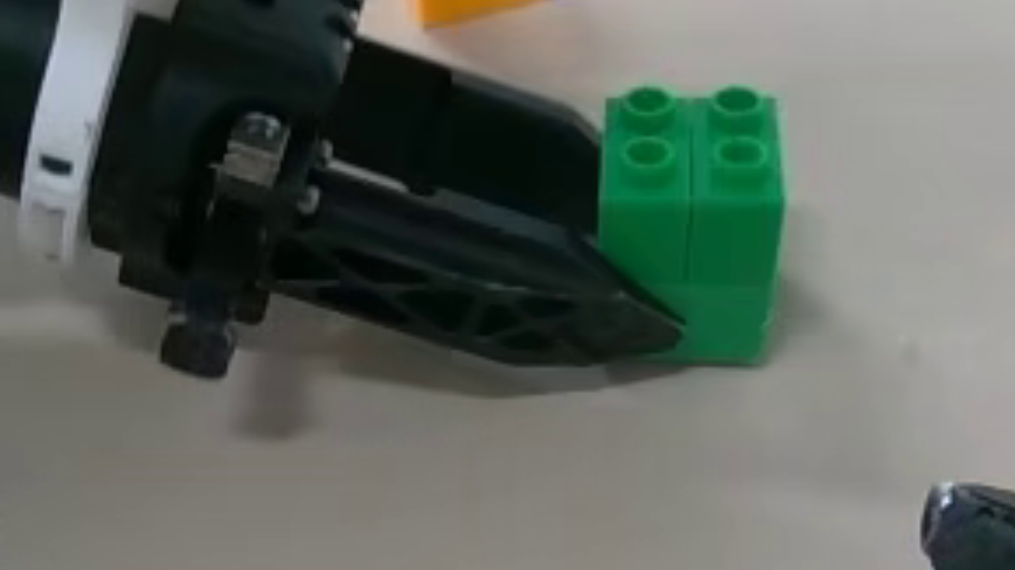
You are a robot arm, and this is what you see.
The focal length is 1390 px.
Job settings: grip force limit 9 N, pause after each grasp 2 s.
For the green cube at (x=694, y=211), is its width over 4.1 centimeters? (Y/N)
N
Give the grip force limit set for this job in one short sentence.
The grip force limit is 9 N.
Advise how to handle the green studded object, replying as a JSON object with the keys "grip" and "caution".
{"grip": "hold it by opposite flat sides with light, even pressure", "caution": "avoid twisting it, as the joined pieces may come apart"}
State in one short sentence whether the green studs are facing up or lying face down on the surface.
The green studs are facing up.
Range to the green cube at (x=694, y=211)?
22.4 centimeters
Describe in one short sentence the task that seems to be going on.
A black robotic gripper seems to be grasping or positioning green toy bricks on a pale surface.
